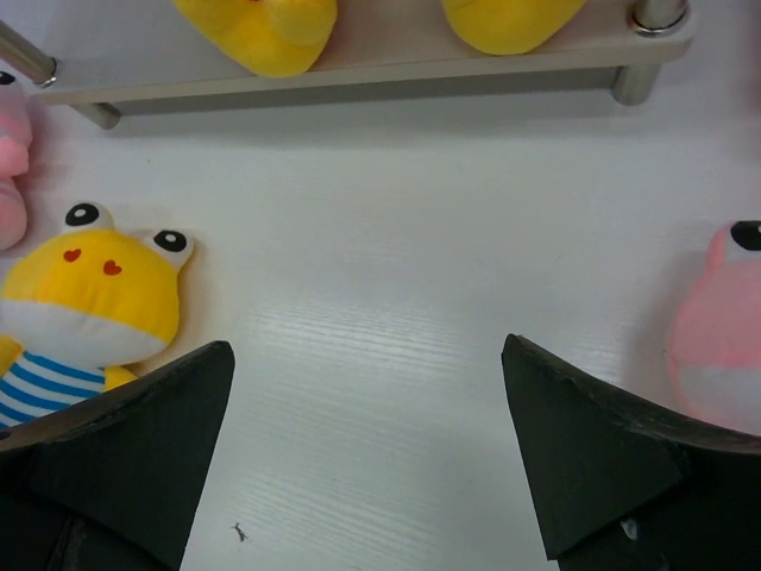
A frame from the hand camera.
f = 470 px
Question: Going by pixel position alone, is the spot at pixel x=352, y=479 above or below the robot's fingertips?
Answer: Below

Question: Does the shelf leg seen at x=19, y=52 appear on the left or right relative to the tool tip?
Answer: Left

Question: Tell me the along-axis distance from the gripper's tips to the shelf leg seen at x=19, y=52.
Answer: Around 297 millimeters

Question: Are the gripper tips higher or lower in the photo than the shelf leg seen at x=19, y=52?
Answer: Lower

